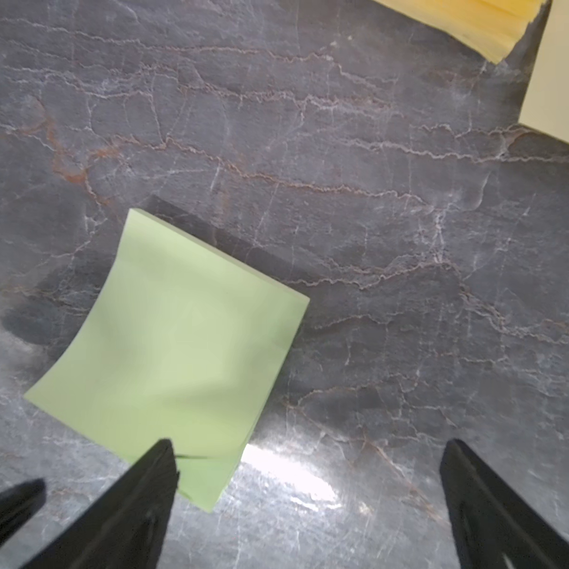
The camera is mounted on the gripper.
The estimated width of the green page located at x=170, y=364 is 8.2 cm.
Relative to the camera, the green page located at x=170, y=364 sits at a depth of 13.3 cm.
